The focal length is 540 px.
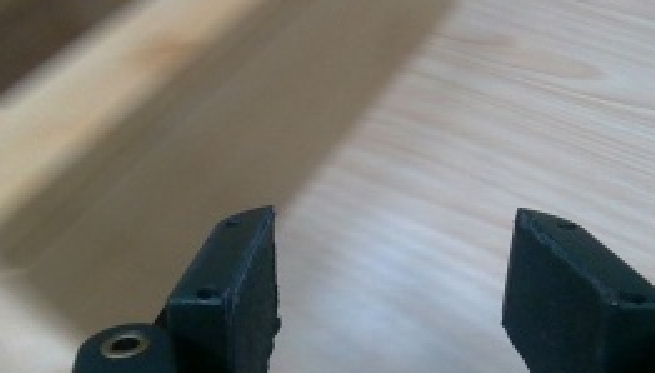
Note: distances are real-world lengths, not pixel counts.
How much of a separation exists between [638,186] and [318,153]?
0.398 ft

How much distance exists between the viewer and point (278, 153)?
0.613 feet

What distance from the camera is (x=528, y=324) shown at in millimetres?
91

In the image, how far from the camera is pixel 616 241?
0.187m

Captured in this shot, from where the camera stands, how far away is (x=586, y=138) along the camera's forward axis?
21.7 centimetres

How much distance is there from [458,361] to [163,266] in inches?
3.70

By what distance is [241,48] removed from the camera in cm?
14.9

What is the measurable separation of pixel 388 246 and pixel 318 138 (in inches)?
1.92

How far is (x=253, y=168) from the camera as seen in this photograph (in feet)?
0.583

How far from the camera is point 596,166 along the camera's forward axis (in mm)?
208

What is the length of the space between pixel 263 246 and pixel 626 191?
162 millimetres

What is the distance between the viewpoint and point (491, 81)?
0.241 metres

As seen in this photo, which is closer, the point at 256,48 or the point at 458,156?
the point at 256,48

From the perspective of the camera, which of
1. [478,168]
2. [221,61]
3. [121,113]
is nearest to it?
[121,113]

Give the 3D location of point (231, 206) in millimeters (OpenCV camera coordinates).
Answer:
(-31, 7, 175)

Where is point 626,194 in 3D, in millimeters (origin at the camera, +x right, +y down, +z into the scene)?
(111, 3, 199)

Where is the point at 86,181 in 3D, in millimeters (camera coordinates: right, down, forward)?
(-53, -1, 121)

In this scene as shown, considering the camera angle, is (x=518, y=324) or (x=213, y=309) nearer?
(x=213, y=309)

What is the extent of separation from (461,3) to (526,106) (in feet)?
0.249

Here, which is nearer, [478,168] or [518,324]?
[518,324]

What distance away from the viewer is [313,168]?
212mm

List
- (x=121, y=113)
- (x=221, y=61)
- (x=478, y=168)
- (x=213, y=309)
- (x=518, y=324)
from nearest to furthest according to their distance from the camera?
(x=213, y=309) → (x=518, y=324) → (x=121, y=113) → (x=221, y=61) → (x=478, y=168)
